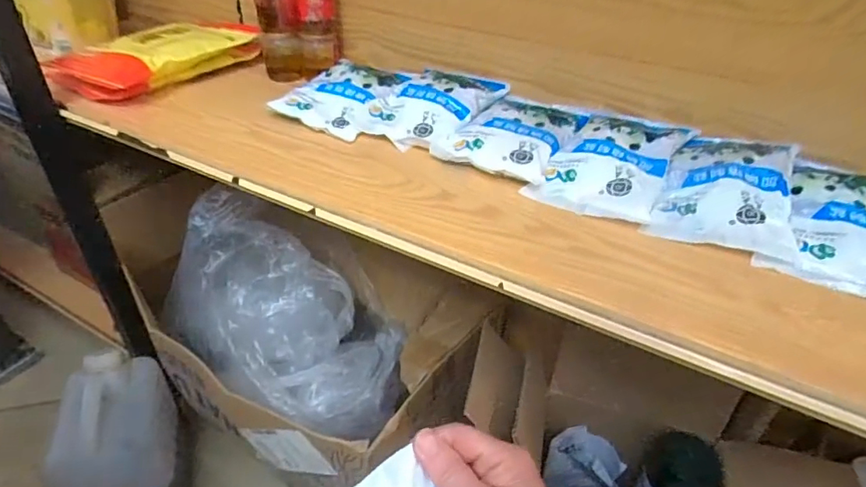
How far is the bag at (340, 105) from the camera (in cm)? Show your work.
Endpoints: (267, 105), (413, 75)
Real size ≈ 17.5 cm
Apparent size = √((413 − 267)² + (105 − 75)²) = 149 px
Focal length ≈ 510 px
Distance from the camera = focal length × real size / apparent size = 510 × 17.5 / 149 = 59.9 cm
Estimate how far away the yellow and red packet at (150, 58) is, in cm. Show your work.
Endpoints: (63, 87), (253, 27)
Real size ≈ 26.3 cm
Apparent size = √((253 − 63)² + (87 − 27)²) = 199 px
Distance from the camera = focal length × real size / apparent size = 510 × 26.3 / 199 = 67.4 cm
